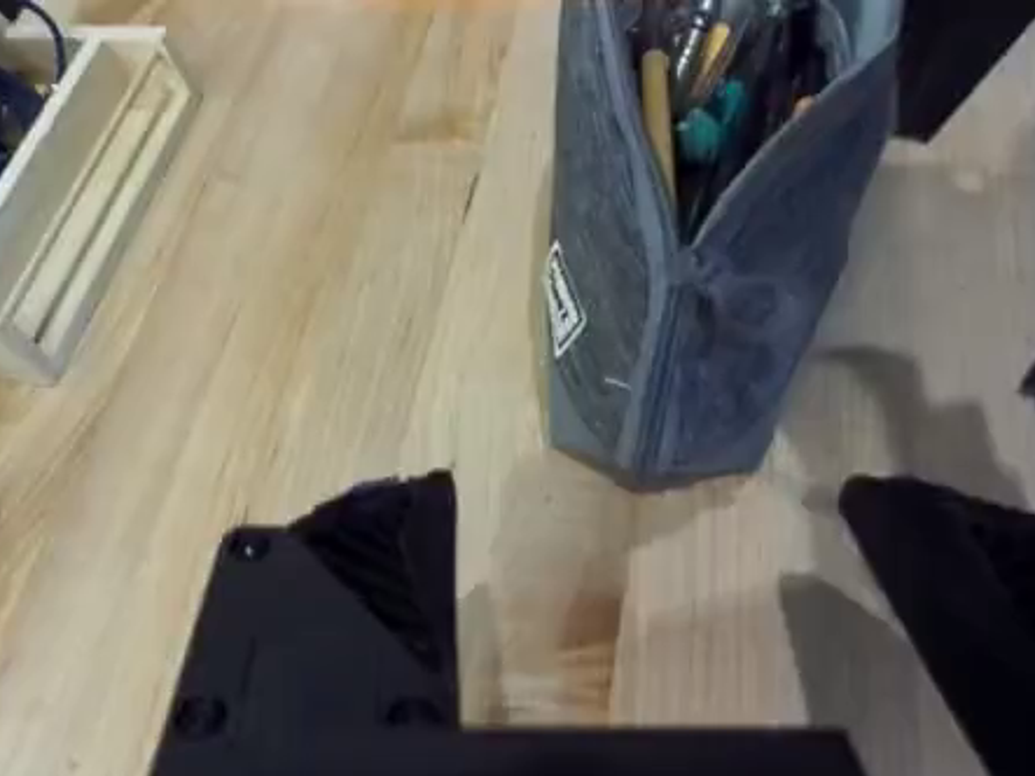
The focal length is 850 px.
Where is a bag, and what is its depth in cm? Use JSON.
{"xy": [681, 316], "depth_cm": 24.6}
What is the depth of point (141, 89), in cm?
43.5
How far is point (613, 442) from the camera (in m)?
0.28
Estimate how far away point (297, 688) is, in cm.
11.3
